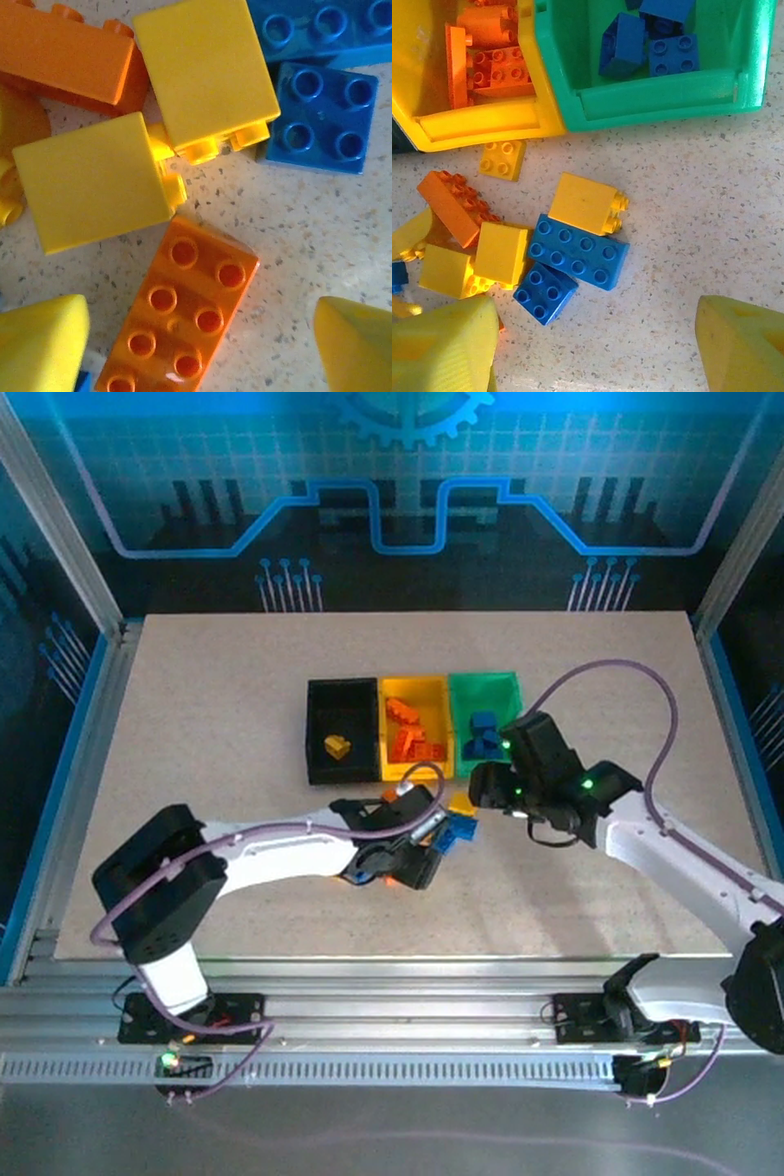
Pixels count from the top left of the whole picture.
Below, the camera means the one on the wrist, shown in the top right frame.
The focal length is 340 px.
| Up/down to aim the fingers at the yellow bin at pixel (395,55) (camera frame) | up |
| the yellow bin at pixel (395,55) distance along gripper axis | 179mm |
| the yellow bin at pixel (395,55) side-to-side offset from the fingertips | 137mm left |
